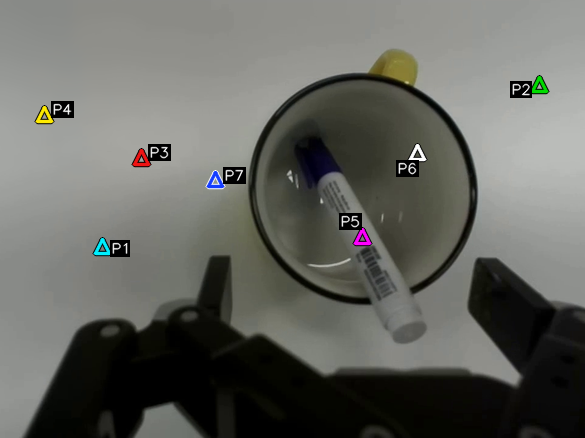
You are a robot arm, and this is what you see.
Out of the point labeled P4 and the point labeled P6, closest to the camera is the point labeled P6.
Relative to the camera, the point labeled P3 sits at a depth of 25.5 cm.
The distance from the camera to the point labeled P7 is 26.1 cm.
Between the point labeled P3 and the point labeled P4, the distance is 5.9 cm.
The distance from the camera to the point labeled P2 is 30.3 cm.
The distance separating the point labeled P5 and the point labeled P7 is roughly 11.0 cm.
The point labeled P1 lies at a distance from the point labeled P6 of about 17.5 cm.
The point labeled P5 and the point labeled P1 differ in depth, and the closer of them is the point labeled P5.
